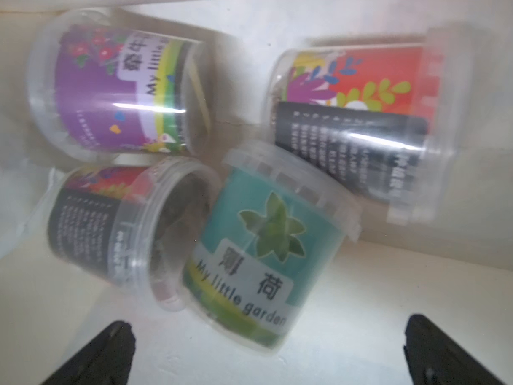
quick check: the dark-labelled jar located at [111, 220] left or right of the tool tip Easy: left.
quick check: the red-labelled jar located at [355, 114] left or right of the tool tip Easy: right.
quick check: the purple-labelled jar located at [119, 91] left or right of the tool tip Easy: left.
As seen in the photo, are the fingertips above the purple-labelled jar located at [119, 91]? No.
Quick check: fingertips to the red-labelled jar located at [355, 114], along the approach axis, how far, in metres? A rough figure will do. That'd be 0.05 m.
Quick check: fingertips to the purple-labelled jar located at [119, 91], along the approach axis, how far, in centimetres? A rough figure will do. Approximately 7 cm.
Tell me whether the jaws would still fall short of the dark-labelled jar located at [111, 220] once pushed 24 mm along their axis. yes
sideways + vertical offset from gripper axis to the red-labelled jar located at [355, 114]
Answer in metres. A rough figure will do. Go 0.03 m right and 0.06 m up.
